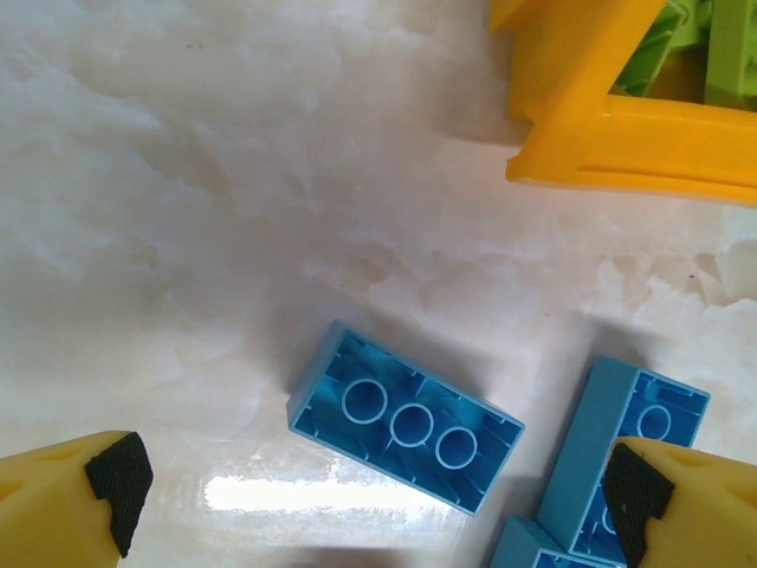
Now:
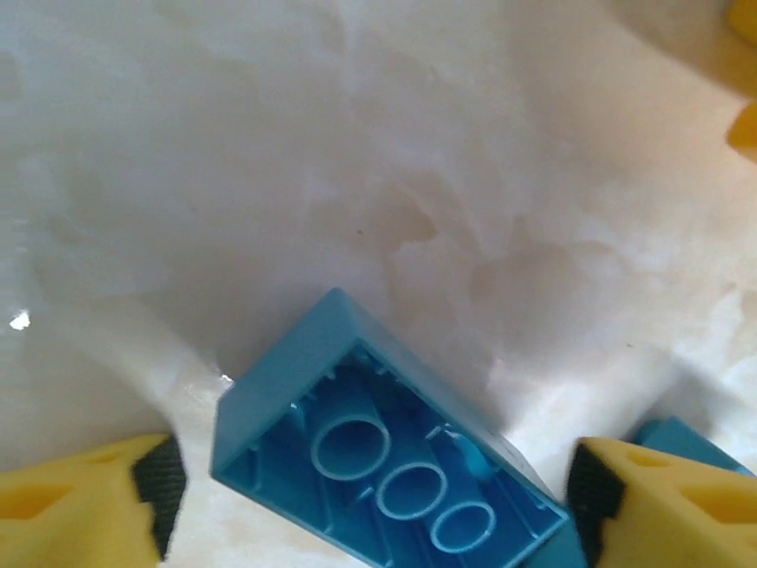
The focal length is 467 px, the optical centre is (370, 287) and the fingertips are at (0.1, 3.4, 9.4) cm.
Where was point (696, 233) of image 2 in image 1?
[556, 231]
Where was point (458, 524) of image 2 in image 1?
[453, 448]
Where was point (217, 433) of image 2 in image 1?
[288, 416]
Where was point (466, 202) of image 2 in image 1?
[399, 253]
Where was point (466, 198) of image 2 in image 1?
[398, 250]
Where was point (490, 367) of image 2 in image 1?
[456, 352]
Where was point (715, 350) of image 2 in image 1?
[615, 303]
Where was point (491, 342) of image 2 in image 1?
[450, 335]
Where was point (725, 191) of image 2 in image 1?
[562, 201]
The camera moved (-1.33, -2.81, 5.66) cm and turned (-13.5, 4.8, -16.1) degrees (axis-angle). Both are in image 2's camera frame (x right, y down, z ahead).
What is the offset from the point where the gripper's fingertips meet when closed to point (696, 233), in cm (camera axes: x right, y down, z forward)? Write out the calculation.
Same point in image 1: (556, 231)
Lens distortion: small
Without the rotation = (556, 231) rotated by (13.5, -4.8, 16.1) degrees = (543, 170)
Shift in x = 543 − 696 = -153 px
Pixels from centre = 543 − 370 = 173 px
Depth = (focal length × move right − pixels from centre × move ahead) / shift = (467 × (-1.33) − 173 × 5.66) / (-153) = (-621.11 − 979.18) / (-153) = -1600.29 / (-153) = 10.5 cm
Right of the camera = (x − centre x) × depth / focal length = (696 − 370) × 10.5 / 467 = 7.3 cm
Down from the camera = (y − centre y) × depth / focal length = (233 − 287) × 10.5 / 467 = -1.2 cm
Offset = (right, down, depth) − fingertips = (7.3, -1.2, 10.5) − (0.1, 3.4, 9.4) = (7.2, -4.6, 1.1) cm
Between the fingers? no
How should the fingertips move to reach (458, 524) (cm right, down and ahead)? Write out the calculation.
Same point in image 1: (453, 448)
Lens distortion: small
Without the rotation = (453, 448) rotated by (13.5, -4.8, 16.1) degrees = (380, 343)
Shift in y = 343 − 524 = -181 px
Pixels from centre = 343 − 287 = 56 px
Depth = (focal length × move down − pixels from centre × move ahead) / shift = (467 × (-2.81) − 56 × 5.66) / (-181) = (-1312.27 − 316.96) / (-181) = -1629.23 / (-181) = 9.0 cm
Right of the camera = (x − centre x) × depth / focal length = (458 − 370) × 9.0 / 467 = 1.7 cm
Down from the camera = (y − centre y) × depth / focal length = (524 − 287) × 9.0 / 467 = 4.6 cm
Offset = (right, down, depth) − fingertips = (1.7, 4.6, 9.0) − (0.1, 3.4, 9.4) = (1.6, 1.2, -0.4) cm
Between the fingers? yes
